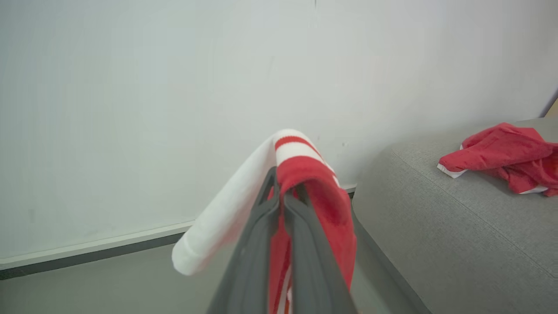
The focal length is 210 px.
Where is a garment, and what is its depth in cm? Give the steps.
Pixel: (506, 151)
Endpoints: (498, 177), (508, 123)
Span in pixels = √((508 − 498)² + (177 − 123)²) = 55 px
Actual span ≈ 9.7 cm
Distance = focal length × actual span ÷ span in pixels = 210 × 9.7 ÷ 55 = 37.0 cm
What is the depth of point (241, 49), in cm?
39.4
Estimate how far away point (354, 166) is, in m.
0.704
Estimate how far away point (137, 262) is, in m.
0.522
